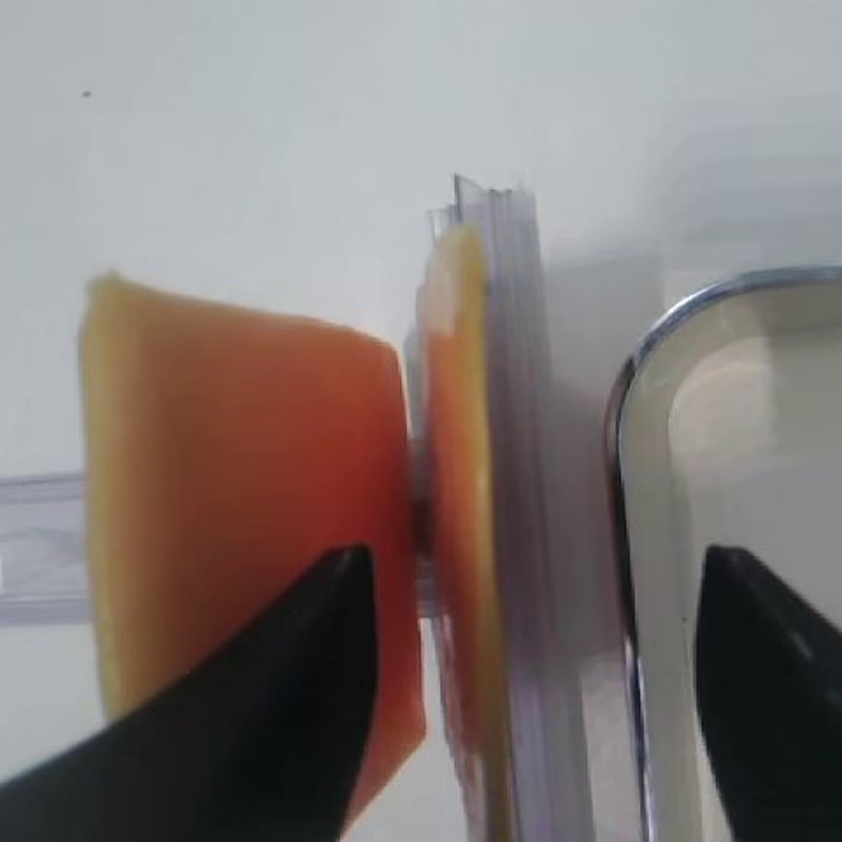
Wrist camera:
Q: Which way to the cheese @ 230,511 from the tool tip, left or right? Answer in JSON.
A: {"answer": "left"}
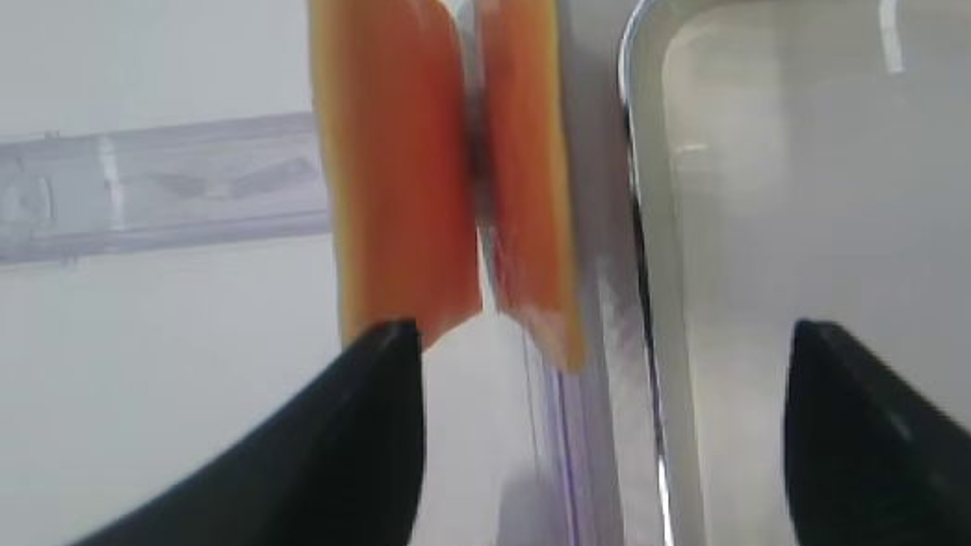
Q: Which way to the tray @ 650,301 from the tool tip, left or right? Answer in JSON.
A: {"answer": "right"}
